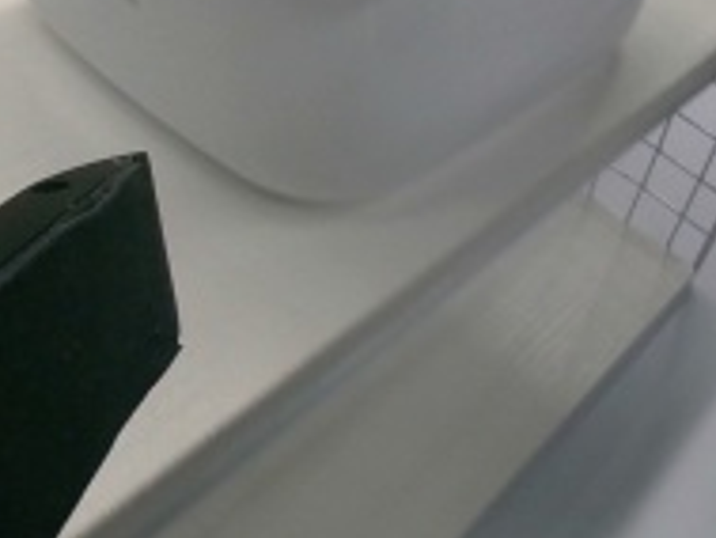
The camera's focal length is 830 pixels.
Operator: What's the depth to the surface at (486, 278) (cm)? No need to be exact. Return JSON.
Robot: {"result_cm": 39}
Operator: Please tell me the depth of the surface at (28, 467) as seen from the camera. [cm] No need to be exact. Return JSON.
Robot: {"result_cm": 7}
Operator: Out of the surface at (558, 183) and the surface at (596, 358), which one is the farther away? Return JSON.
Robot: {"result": "surface at (596, 358)"}
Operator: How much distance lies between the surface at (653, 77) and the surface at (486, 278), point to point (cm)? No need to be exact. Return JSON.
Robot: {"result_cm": 19}
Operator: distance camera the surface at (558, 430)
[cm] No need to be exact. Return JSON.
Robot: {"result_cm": 34}
